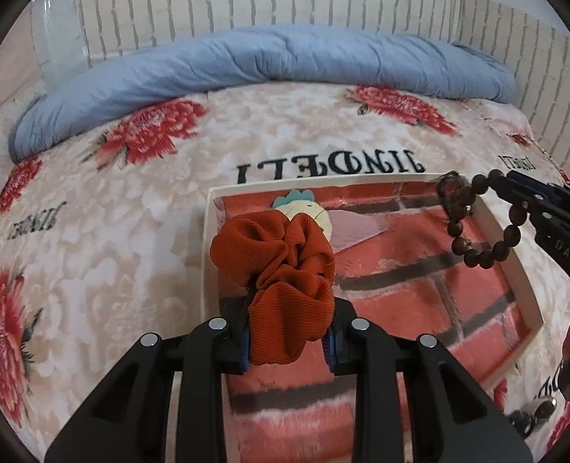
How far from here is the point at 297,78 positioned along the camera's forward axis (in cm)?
47.9

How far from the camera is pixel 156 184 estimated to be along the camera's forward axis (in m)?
0.26

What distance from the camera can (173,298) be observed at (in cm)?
17.4

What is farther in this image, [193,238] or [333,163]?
[333,163]

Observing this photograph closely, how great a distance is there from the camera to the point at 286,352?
8.1 centimetres

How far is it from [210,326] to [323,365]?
0.360 ft

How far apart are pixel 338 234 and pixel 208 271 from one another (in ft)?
0.37

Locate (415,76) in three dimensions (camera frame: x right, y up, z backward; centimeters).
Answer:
(38.1, 45.3, -47.3)

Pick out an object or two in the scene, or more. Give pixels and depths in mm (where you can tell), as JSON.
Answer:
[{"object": "rust-orange scrunchie", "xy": [284, 281], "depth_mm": 90}, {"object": "floral blanket", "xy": [122, 248], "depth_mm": 199}, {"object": "dark metallic trinket", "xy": [532, 414]}, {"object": "white-rimmed box", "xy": [205, 256]}]

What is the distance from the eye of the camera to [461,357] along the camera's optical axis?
13.6 centimetres

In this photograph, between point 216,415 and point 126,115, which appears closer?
point 216,415

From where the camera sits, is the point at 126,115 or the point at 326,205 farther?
the point at 126,115

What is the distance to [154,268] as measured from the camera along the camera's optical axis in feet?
0.62

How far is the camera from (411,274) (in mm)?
190

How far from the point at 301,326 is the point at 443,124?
56.5 cm

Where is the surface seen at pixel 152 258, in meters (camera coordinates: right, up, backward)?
(-0.130, -0.027, -0.195)

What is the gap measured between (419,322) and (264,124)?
0.35 metres

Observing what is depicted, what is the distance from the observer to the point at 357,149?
0.997ft
